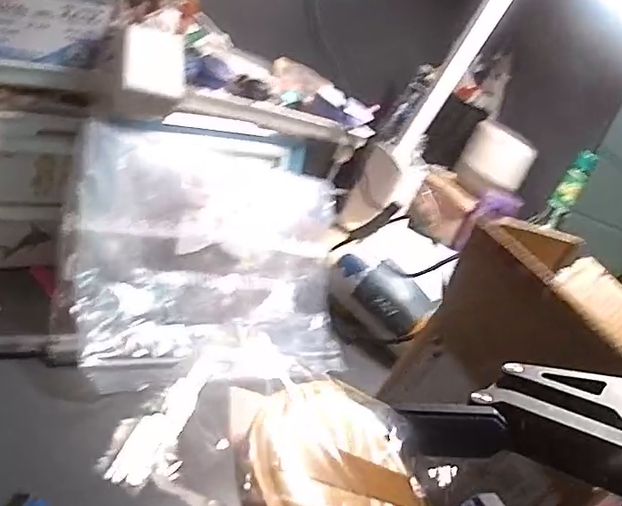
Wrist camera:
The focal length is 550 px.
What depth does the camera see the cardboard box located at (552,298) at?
Roughly 26.1 centimeters.

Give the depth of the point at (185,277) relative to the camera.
Roughly 36.8 centimeters.

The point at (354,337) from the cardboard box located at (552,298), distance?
Roughly 24.6 centimeters.

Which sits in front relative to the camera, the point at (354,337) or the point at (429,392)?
The point at (429,392).

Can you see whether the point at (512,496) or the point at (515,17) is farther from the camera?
The point at (515,17).

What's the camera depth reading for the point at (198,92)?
Roughly 37.9 centimeters.

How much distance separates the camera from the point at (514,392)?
Roughly 18.6 centimeters.

